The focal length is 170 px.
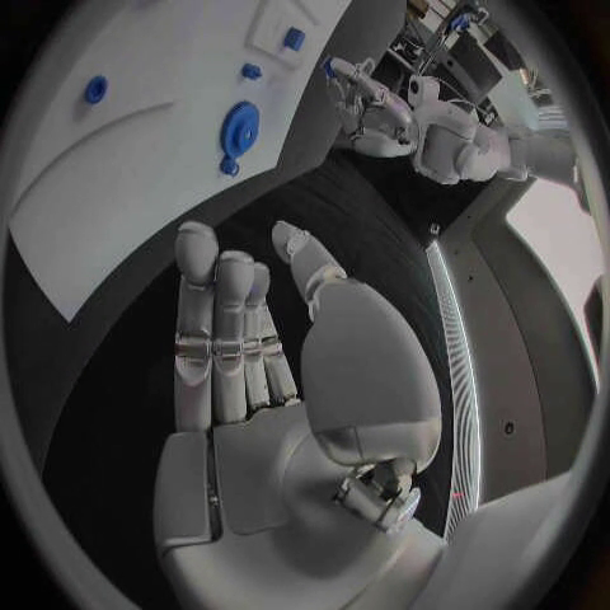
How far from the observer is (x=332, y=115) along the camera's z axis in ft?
1.264

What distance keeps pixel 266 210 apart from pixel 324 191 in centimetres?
70.0

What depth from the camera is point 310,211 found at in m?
1.176

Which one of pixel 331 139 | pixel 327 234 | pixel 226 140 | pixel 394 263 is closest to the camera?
pixel 226 140

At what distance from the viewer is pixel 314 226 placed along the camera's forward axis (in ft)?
3.685

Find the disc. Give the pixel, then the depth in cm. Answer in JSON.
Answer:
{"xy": [239, 127], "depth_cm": 14.8}

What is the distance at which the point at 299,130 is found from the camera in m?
0.310

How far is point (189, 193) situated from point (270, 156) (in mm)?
179

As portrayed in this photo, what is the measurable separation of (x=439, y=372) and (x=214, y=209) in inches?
67.65

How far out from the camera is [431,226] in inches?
84.14

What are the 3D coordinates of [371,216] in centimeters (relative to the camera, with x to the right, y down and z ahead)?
(78.3, -76.5, 167.2)

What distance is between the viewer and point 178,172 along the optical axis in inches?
5.10

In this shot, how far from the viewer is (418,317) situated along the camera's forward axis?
4.295 ft

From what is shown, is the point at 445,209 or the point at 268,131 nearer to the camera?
the point at 268,131

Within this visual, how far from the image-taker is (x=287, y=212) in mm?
1055

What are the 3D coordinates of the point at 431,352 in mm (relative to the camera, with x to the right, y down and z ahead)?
(1136, 333, 1195)

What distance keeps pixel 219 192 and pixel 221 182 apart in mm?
25

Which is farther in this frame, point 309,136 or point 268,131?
point 309,136
